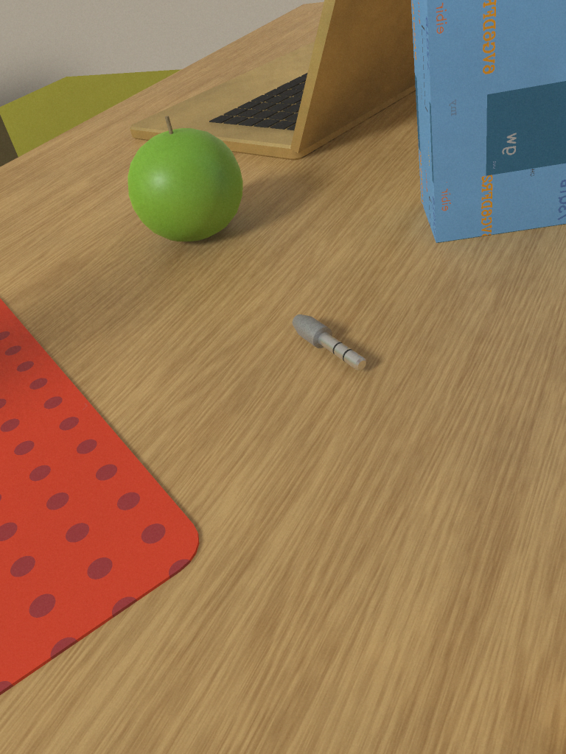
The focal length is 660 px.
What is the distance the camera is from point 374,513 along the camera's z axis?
0.229 meters

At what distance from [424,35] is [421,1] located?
0.049 feet

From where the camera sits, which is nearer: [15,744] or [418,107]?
[15,744]

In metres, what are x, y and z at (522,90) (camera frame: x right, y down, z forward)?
(0.117, -0.140, 0.321)

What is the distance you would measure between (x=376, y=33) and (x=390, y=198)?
0.473 feet

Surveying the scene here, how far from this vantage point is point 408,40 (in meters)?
0.529

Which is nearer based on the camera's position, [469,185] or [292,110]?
[469,185]

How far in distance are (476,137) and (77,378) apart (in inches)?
9.31

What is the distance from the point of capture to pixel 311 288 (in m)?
0.358

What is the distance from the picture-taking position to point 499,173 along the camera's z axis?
13.62 inches

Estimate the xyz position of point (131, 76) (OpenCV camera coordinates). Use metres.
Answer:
(-1.226, -2.431, 5.315)

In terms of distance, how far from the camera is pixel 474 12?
0.985 feet

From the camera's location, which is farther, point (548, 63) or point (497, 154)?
point (497, 154)

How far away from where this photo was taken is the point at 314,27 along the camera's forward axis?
36.01 inches

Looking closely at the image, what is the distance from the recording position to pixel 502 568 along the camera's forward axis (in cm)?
20.4

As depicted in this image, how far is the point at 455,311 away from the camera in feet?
1.038

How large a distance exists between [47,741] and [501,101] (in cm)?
32.7
